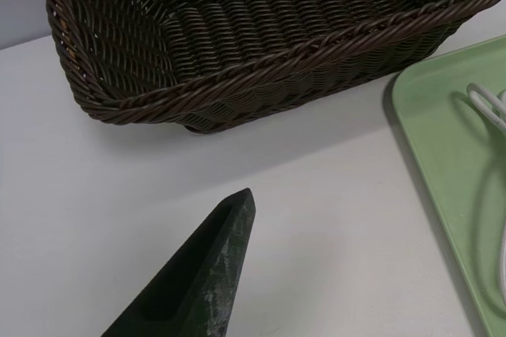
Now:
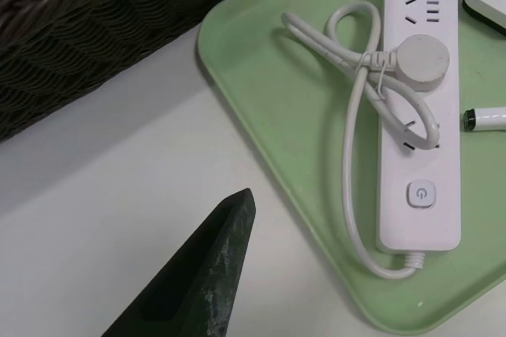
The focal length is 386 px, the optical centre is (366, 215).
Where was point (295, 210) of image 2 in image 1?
[444, 244]
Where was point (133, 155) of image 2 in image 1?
[316, 167]
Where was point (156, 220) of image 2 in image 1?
[325, 225]
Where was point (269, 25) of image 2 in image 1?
[450, 88]
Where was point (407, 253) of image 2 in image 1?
out of view
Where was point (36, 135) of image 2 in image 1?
[241, 133]
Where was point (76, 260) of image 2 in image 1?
[251, 241]
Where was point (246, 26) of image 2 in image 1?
[430, 85]
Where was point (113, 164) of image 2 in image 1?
[298, 170]
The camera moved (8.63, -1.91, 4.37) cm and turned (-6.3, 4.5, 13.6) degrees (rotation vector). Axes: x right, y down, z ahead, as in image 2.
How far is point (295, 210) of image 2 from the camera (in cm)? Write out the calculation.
In image 1: (444, 244)
Lens distortion: small
Corrected for the turn = (444, 244) rotated by (6.3, -4.5, -13.6) degrees = (413, 186)
Disparity in x = 413 - 295 = 118 px
Pixels from centre = 413 - 366 = 47 px
Depth = (focal length * move right - pixels from centre * move ahead) / disparity = (386 * 8.63 - 47 * 4.37) / 118 = (3331.18 - 205.39) / 118 = 3125.79 / 118 = 26.5 cm
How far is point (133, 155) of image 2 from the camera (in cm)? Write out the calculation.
In image 1: (316, 167)
Lens distortion: small
Corrected for the turn = (316, 167) rotated by (6.3, -4.5, -13.6) degrees = (268, 140)
Disparity in x = 268 - 133 = 135 px
Pixels from centre = 268 - 366 = -98 px
Depth = (focal length * move right - pixels from centre * move ahead) / disparity = (386 * 8.63 - (-98) * 4.37) / 135 = (3331.18 - (-428.26)) / 135 = 3759.44 / 135 = 27.8 cm
